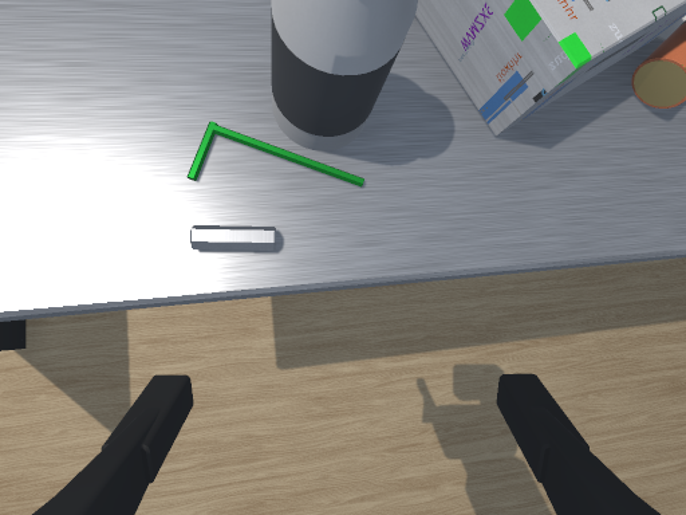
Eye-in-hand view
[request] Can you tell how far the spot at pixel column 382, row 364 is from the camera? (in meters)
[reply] 0.835 m
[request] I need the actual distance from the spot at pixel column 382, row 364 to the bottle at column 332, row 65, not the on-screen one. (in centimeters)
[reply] 75.7 cm
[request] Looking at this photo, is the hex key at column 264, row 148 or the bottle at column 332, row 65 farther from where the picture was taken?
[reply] the hex key
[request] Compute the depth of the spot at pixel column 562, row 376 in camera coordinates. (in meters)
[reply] 0.888 m
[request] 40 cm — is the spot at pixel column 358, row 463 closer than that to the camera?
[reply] no
